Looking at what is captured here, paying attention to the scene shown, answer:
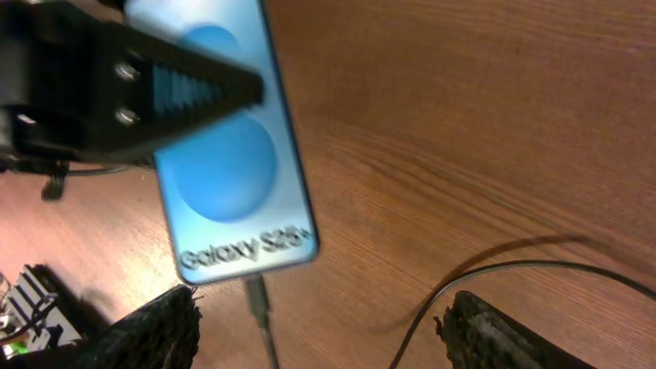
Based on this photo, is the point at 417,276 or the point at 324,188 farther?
the point at 324,188

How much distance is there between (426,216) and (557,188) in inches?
4.05

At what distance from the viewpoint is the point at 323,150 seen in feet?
1.156

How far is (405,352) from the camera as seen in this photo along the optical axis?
0.280 metres

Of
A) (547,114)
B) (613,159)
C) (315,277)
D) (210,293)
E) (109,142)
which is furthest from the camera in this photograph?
(210,293)

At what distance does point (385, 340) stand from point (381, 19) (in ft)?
1.057

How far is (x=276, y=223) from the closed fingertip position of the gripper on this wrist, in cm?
6.8

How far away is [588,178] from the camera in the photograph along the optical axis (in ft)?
0.836

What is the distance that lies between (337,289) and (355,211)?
7.6cm

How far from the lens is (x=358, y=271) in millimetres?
311

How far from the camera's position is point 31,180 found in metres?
0.561

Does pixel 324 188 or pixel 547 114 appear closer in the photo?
pixel 547 114

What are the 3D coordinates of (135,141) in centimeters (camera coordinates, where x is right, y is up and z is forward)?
(-9.0, 2.0, 15.6)

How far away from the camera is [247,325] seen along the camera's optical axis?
1.129ft

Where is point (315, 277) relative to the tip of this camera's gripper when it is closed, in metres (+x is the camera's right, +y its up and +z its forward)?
(-0.009, -0.057, 0.231)

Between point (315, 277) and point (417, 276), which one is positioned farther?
point (315, 277)

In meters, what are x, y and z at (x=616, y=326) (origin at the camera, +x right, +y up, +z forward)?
(0.204, -0.100, 0.230)

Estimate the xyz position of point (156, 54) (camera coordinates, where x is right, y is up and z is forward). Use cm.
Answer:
(-7.9, 6.1, 15.5)

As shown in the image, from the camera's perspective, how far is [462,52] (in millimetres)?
316

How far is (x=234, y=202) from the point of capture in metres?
0.161

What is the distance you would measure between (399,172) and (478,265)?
10.5cm

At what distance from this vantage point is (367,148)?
333 mm

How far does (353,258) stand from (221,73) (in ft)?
0.704

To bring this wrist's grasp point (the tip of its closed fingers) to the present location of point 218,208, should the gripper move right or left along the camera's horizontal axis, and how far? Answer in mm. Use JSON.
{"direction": "left", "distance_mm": 51}

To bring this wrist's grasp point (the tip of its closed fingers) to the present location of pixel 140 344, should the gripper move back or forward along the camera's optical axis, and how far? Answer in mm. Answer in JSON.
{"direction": "back", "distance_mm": 27}

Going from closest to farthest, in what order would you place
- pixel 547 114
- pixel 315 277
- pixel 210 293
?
pixel 547 114 → pixel 315 277 → pixel 210 293

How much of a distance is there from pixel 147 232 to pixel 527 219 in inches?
16.80
